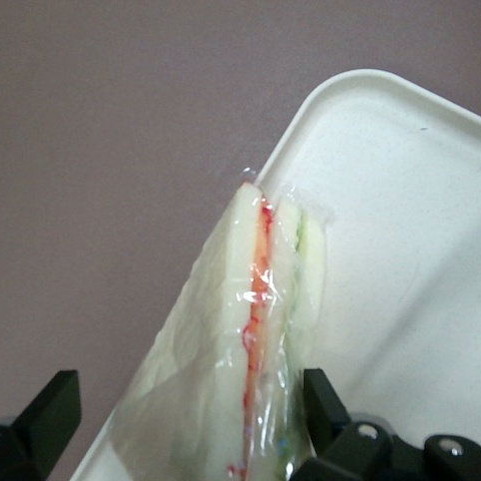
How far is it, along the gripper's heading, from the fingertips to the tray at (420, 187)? 4.9 centimeters in the pointing direction.
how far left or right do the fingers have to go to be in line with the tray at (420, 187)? Something like 11.1 centimeters to the right.
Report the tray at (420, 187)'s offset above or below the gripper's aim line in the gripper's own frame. Moving 7.5 centimeters up aligns it.
